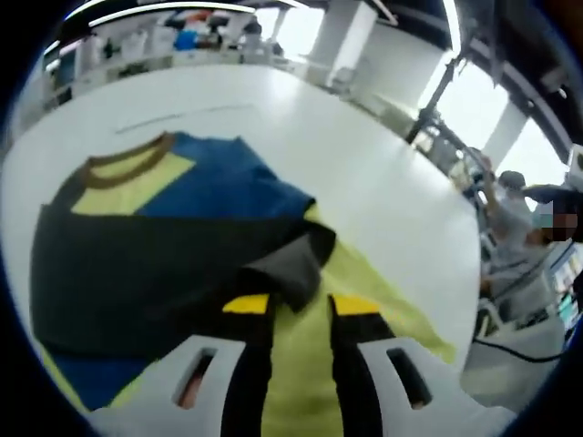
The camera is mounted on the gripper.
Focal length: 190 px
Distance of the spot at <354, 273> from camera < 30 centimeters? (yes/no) yes
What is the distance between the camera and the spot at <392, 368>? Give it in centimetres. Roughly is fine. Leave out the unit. 4
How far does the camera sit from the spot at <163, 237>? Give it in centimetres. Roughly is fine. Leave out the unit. 13
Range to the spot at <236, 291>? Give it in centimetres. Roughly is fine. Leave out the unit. 12
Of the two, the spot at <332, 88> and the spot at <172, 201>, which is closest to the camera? spot at <172, 201>
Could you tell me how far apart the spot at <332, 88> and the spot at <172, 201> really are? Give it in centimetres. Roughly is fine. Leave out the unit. 384
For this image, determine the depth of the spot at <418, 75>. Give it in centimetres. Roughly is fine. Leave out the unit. 276
